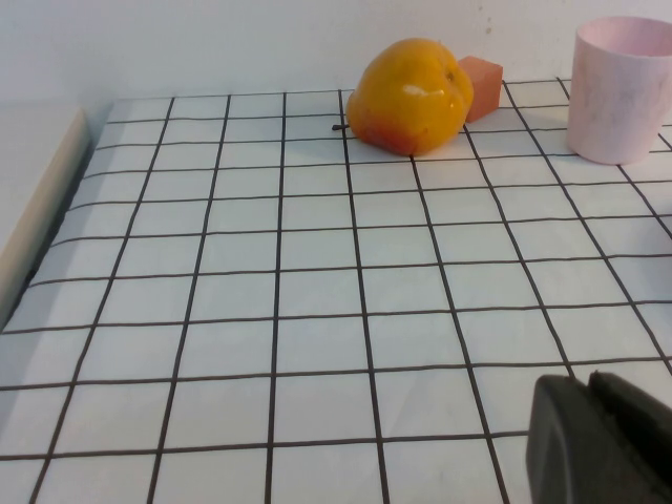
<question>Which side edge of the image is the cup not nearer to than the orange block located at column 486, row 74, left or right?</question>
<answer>left</answer>
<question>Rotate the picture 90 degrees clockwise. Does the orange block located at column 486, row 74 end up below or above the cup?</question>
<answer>above</answer>
